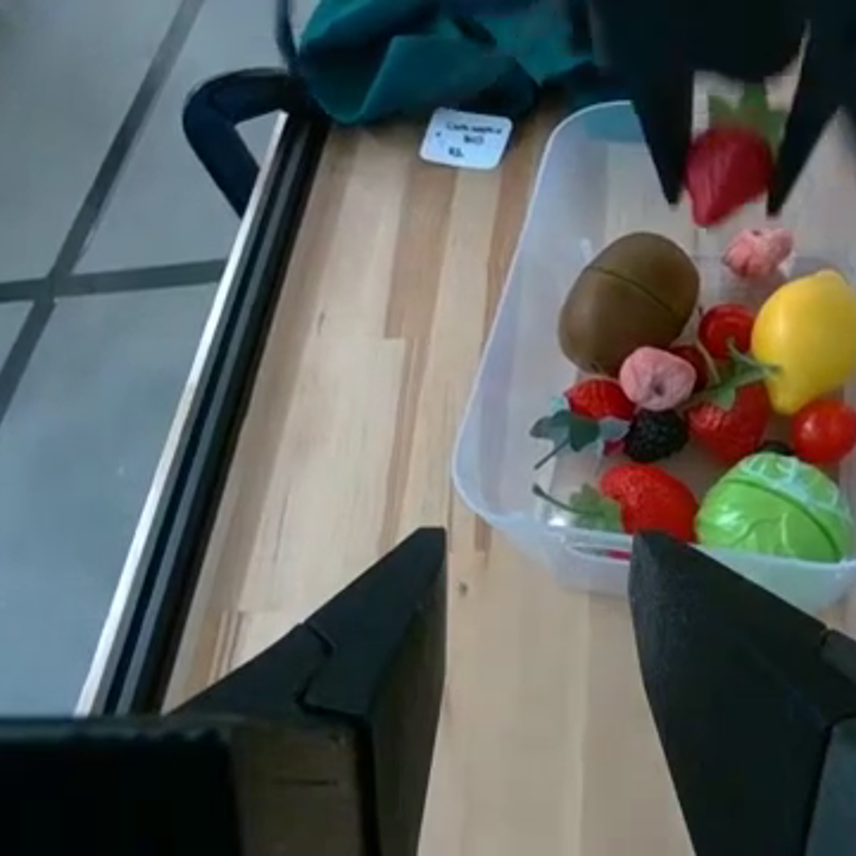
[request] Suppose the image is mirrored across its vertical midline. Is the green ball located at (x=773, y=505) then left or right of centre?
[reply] left
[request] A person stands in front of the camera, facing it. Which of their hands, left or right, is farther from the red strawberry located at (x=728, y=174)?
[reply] right
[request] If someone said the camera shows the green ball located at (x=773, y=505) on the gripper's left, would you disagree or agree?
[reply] disagree
